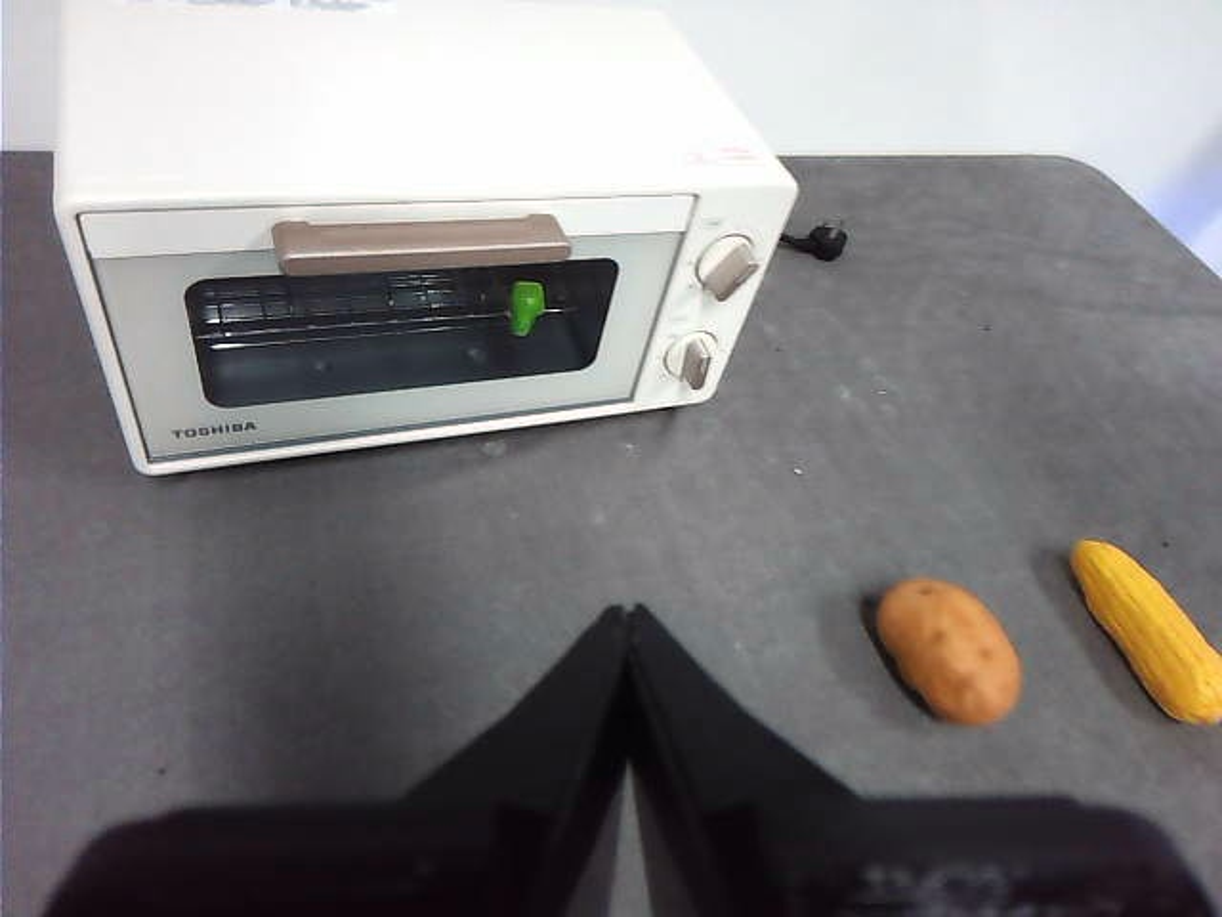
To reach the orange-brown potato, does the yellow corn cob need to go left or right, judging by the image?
left

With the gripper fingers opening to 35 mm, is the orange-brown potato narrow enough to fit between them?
no

